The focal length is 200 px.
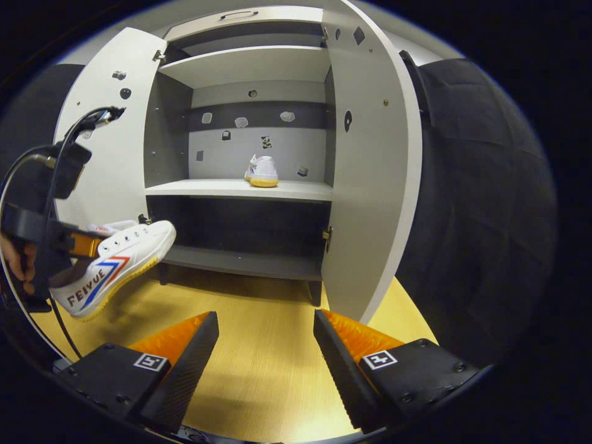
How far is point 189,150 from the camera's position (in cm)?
60.5

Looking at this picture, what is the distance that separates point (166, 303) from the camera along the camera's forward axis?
0.416 meters

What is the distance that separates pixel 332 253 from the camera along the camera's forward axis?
0.365 metres

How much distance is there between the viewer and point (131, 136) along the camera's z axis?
29.4 cm

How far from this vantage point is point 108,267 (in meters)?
0.155

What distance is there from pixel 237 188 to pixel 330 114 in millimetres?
364

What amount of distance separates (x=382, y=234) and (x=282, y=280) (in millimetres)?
486

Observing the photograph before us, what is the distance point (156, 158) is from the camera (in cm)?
42.8

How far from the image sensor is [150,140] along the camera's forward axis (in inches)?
14.88

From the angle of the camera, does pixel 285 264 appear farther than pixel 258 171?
Yes

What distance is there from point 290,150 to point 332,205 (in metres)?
0.328

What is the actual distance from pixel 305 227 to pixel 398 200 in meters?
0.560

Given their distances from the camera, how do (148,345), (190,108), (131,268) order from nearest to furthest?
1. (148,345)
2. (131,268)
3. (190,108)

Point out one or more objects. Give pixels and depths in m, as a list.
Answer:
- yellow wooden floor (263, 370): 0.277 m

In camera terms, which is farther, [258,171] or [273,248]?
[273,248]

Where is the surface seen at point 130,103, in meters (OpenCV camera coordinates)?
(-0.362, -0.327, 0.244)

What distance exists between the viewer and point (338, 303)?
27.6cm

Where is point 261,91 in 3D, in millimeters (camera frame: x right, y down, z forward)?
(-97, -520, 537)
